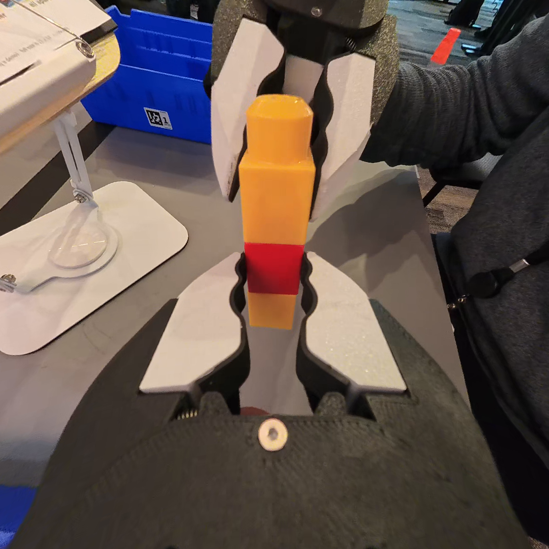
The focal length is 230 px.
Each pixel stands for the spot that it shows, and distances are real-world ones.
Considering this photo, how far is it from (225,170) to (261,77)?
0.051 m

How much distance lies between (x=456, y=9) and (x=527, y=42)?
17.538ft

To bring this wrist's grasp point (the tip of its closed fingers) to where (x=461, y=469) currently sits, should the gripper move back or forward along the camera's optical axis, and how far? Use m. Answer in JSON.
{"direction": "back", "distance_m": 0.095}

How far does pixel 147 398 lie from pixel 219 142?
0.357ft

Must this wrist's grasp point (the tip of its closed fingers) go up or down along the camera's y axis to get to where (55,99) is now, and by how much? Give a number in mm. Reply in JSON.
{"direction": "up", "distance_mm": 124}

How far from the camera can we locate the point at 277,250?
0.118 meters

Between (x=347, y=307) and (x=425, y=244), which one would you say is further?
(x=425, y=244)

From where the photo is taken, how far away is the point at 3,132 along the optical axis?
151mm

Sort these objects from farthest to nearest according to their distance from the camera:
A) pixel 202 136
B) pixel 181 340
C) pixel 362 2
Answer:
pixel 202 136 → pixel 362 2 → pixel 181 340

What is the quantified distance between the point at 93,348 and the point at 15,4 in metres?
0.285

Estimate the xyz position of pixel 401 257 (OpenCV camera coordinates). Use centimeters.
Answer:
(18.9, -2.5, 34.2)

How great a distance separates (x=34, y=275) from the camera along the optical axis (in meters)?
0.266

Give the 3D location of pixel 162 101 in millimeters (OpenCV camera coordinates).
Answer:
(-177, -274, 364)

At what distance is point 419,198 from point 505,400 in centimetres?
31.7

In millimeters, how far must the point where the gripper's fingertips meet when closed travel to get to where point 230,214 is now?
232

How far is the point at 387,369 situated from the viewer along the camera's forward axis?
6.6cm

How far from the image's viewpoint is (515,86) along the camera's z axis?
0.289 meters

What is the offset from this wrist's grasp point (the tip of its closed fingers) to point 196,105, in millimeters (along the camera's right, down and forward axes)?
(-123, -254, 218)

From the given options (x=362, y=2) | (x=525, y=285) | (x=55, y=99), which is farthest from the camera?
(x=525, y=285)

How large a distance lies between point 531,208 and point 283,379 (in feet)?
1.082

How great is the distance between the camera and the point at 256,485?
0.042 metres

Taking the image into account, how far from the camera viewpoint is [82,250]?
0.930 feet

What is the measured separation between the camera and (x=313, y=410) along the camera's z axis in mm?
234

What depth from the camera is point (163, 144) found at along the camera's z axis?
41.1 cm

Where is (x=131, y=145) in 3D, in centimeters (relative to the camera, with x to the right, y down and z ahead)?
(-24.9, -22.4, 40.1)

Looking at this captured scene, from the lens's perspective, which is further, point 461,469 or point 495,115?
point 495,115

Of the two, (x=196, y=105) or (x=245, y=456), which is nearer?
(x=245, y=456)
